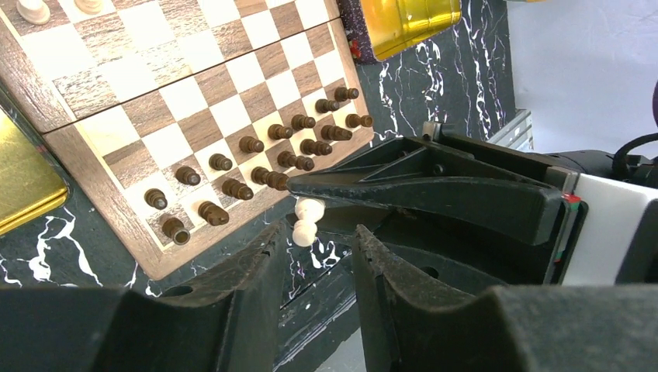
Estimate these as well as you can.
Give me the depth of point column 472, row 194.
=> 144 mm
Compute the depth of point column 195, row 87 in camera coordinates.
=> 282 mm
From this vantage point, how far off is point column 471, row 82?
=> 564 mm
Which has the larger distance to the camera, point column 579, row 124 or point column 589, row 170?
=> point column 579, row 124
How far is point column 430, row 235 from me, looking through this camera?
=> 175 mm
